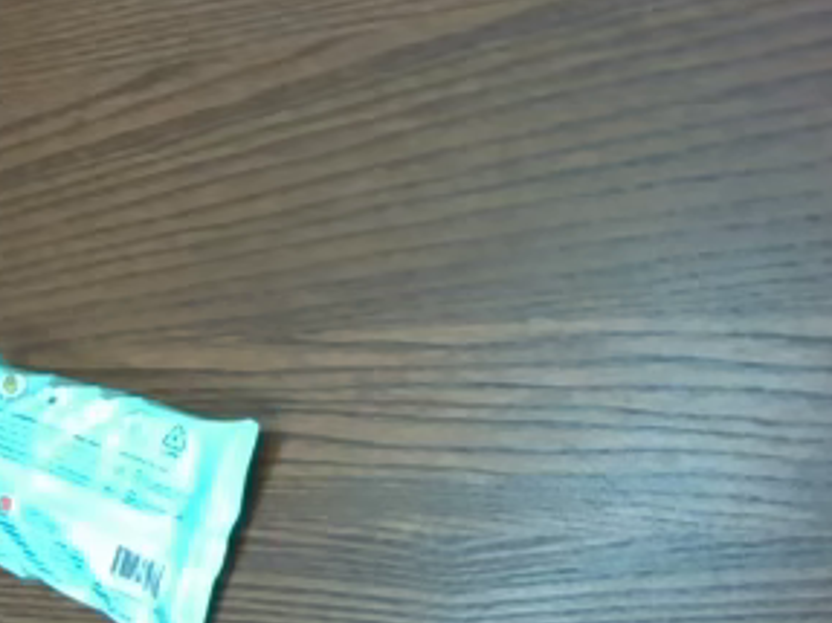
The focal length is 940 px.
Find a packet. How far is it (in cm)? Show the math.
Location: (88, 482)
Opposite edges: (49, 583), (109, 390)
Size in pixels = sqrt((109 - 49)^2 + (583 - 390)^2) = 202 px
Real size: about 7.2 cm
Depth = focal length * real size / size in pixels = 940 * 7.2 / 202 = 33.5 cm
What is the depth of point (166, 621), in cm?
32.9
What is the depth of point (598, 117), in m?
0.327
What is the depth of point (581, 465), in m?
0.308
